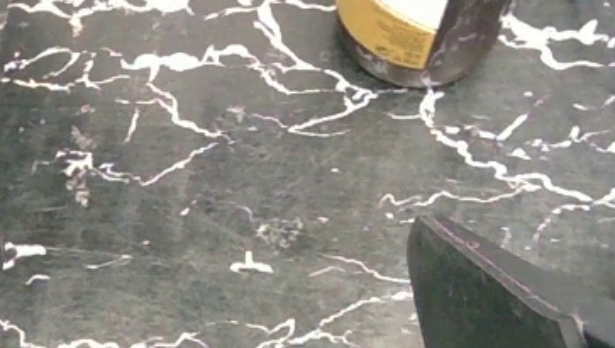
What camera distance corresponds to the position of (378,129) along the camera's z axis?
32.7 cm

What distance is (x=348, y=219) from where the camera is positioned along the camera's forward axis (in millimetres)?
311

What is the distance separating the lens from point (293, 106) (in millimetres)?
330

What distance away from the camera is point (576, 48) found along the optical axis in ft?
1.138

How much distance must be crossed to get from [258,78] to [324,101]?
3.2 centimetres

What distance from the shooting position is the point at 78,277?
29.6 centimetres

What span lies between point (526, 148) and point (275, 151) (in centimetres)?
10.7

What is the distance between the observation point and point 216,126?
1.065 ft

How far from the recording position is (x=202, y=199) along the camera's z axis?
0.311m

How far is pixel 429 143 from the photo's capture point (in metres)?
0.326

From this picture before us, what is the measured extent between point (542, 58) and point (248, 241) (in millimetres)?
158

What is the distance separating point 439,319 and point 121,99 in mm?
229

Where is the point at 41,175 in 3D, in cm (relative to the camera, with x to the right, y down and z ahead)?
(-11.8, 0.1, 31.2)

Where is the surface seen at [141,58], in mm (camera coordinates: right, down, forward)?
(-79, -54, 336)

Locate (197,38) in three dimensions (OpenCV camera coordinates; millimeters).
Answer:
(-53, -64, 342)

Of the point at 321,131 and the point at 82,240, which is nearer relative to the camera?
the point at 82,240

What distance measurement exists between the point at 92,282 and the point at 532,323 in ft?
0.759

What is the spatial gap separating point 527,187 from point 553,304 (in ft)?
0.753

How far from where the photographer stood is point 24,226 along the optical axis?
0.303 meters
